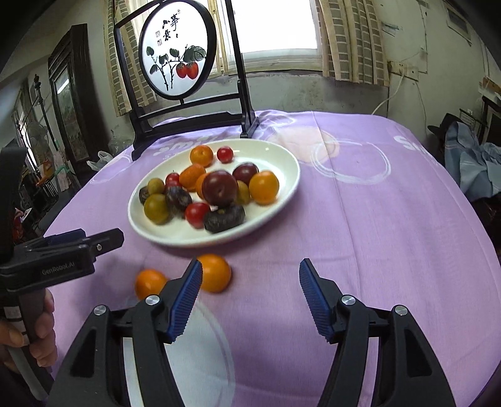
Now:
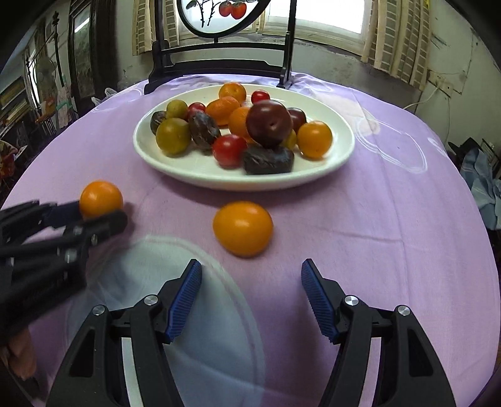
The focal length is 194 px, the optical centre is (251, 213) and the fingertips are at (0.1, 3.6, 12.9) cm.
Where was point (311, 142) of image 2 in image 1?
[260, 192]
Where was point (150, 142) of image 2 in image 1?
[141, 215]
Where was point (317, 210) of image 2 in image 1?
[270, 247]
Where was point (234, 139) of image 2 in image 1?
[198, 206]
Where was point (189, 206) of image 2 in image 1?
[176, 262]
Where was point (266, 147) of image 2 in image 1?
[221, 208]
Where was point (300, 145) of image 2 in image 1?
[252, 195]
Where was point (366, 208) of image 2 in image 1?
[317, 234]
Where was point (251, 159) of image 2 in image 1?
[208, 222]
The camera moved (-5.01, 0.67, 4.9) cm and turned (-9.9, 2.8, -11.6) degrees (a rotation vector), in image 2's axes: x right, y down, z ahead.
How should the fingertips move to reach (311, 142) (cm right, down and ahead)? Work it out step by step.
Match in image 1: (260, 192)
Lens distortion: too large to triangulate
Depth ~ 17.0 cm
Right of the camera ~ 5.7 cm
Down from the camera ~ -6.7 cm
From the fingertips = (right, down, depth) - fingertips = (5.7, -6.7, 17.0) - (0.1, 3.6, 12.9) = (5.6, -10.3, 4.1) cm
Between the fingers? no
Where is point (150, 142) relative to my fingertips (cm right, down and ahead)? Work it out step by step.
Match in image 1: (141, 215)
Lens distortion: too large to triangulate
Depth ~ 18.3 cm
Right of the camera ~ -11.2 cm
Down from the camera ~ -7.9 cm
From the fingertips = (right, down, depth) - fingertips = (-11.2, -7.9, 18.3) - (0.1, 3.6, 12.9) = (-11.3, -11.5, 5.4) cm
Between the fingers? no
